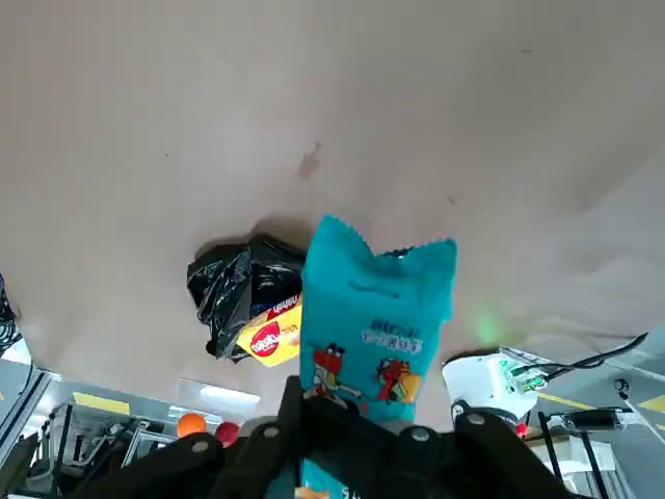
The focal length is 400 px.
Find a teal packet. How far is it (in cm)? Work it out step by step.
Position in the image: (375, 309)
Opposite edges: (304, 309), (439, 336)
Span in pixels = √((439 - 304)² + (336 - 309)²) = 138 px
True span ≈ 4.6 cm
Depth = focal length · true span / span in pixels = 400 · 4.6 / 138 = 13.3 cm
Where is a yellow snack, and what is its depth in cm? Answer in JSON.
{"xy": [271, 337], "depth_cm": 70.7}
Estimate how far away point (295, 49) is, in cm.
42.9
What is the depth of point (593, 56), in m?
0.41
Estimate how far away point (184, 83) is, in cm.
46.9
